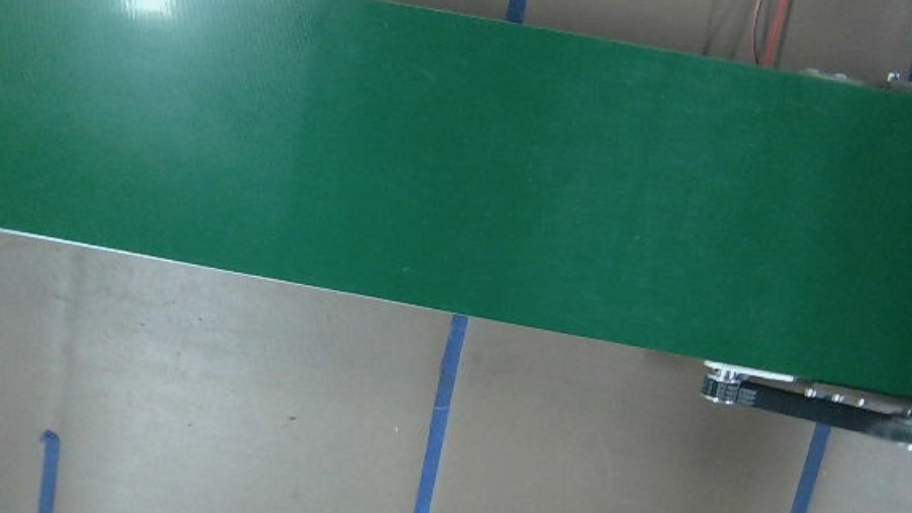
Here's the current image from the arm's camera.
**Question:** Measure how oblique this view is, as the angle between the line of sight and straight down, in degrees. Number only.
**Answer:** 6

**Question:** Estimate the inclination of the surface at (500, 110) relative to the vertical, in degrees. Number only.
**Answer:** 89

